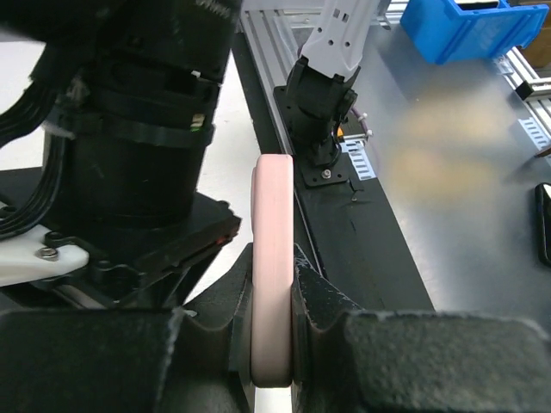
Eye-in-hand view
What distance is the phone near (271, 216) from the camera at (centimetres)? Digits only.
10.9

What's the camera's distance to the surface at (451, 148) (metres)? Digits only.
0.581

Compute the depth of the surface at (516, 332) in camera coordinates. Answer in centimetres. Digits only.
3.3

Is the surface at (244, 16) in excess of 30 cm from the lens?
yes

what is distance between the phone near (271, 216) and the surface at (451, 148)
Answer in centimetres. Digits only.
57.2

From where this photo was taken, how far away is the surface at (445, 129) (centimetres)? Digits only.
59.9

